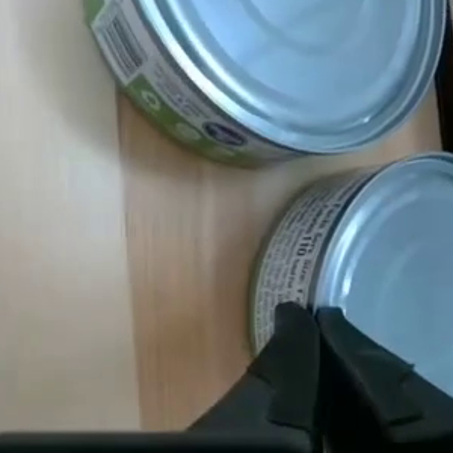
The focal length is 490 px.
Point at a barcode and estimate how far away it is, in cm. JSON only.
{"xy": [124, 49], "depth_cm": 11.1}
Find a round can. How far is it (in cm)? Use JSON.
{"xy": [275, 62], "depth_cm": 11.1}
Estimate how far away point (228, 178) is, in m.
0.138
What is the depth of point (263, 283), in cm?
13.4
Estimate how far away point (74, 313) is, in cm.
11.8
